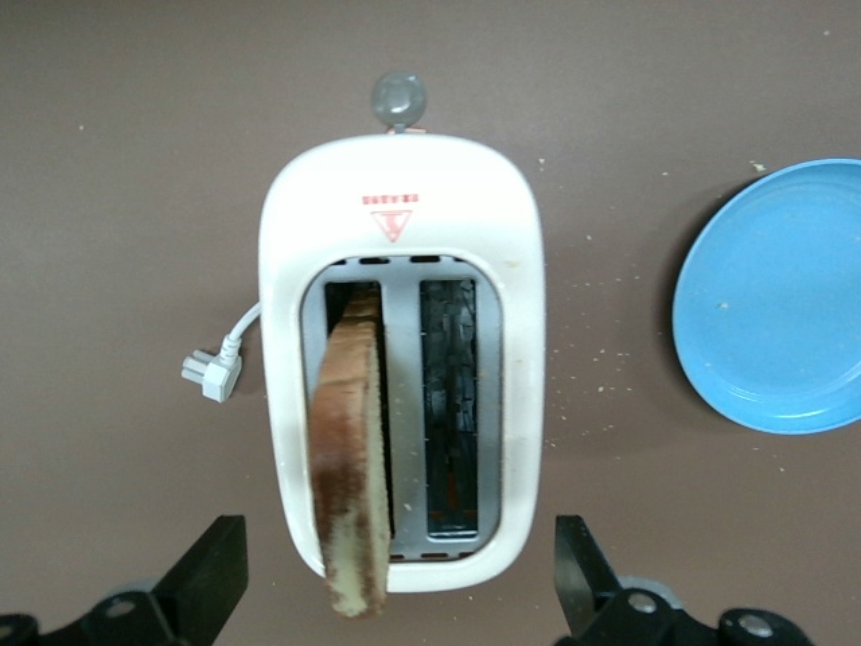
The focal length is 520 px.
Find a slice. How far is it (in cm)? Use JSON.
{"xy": [345, 424], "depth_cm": 16.9}
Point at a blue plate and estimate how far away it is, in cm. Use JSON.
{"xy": [767, 306], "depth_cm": 38.3}
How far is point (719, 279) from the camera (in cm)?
37.6
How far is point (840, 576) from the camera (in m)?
0.45
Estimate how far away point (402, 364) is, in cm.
23.7
